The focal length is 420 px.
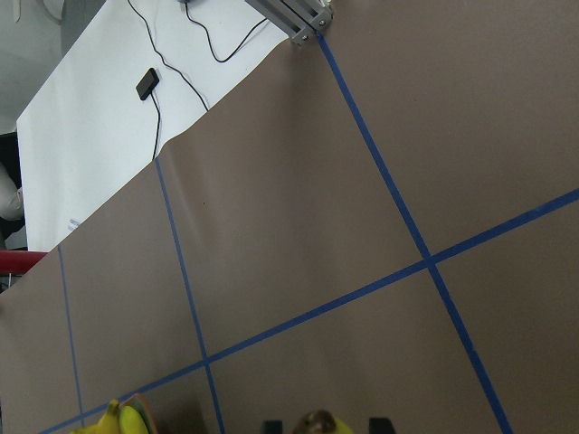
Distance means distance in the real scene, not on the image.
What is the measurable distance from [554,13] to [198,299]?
623 mm

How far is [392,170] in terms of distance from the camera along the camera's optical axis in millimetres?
526

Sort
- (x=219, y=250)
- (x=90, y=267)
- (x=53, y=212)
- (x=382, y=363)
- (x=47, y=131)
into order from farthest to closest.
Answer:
(x=47, y=131), (x=53, y=212), (x=90, y=267), (x=219, y=250), (x=382, y=363)

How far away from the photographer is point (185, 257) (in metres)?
0.74

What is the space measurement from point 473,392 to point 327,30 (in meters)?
0.51

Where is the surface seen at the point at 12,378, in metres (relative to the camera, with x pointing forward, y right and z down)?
(1.088, -0.728, 0.427)

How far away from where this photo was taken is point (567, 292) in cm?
40.4

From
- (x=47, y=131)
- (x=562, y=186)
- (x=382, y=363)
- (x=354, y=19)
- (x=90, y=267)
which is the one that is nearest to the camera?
(x=562, y=186)

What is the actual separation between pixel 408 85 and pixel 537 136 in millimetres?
164

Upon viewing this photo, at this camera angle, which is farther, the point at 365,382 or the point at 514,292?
the point at 365,382

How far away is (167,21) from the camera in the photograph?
1036mm

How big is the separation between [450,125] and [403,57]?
114 millimetres

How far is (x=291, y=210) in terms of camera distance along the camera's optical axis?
61.3 cm

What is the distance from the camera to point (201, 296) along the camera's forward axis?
2.316 ft

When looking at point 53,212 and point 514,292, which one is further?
point 53,212

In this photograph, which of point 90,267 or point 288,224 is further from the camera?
point 90,267

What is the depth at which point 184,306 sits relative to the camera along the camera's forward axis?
28.65 inches

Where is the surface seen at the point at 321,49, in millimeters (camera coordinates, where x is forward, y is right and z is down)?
(611, 46, -244)

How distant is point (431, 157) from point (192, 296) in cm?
45.4

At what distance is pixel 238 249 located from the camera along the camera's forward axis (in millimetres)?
666

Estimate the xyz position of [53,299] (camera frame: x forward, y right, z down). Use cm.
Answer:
(100.4, -56.9, 20.3)

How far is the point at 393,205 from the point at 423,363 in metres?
0.19

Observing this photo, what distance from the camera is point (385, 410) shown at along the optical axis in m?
0.50
